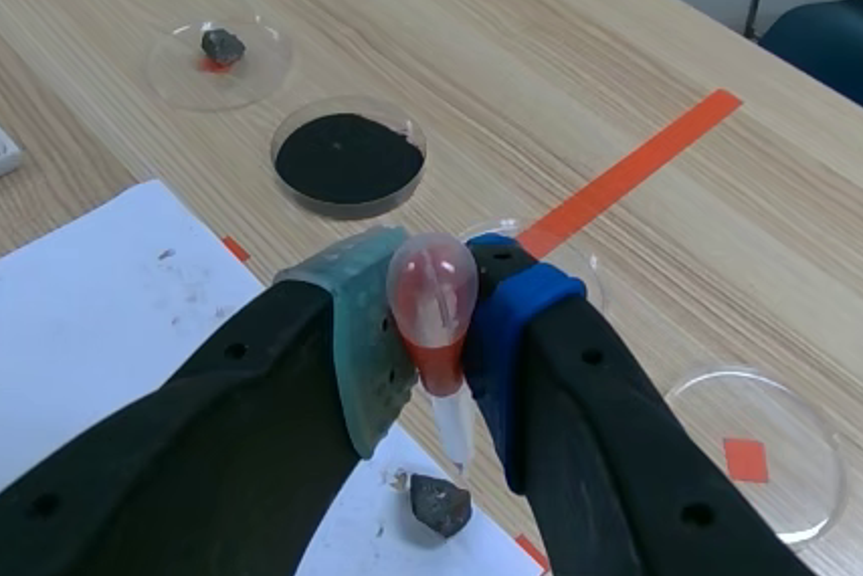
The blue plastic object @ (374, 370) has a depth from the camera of 4.2 inches.
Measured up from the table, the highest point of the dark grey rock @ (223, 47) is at 0.7 inches.
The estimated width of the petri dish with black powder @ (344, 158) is 3.5 inches.
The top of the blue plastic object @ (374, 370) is 10.4 inches above the table.
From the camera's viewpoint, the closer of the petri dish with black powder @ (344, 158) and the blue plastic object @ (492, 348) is the blue plastic object.
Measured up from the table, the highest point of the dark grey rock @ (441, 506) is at 0.8 inches.
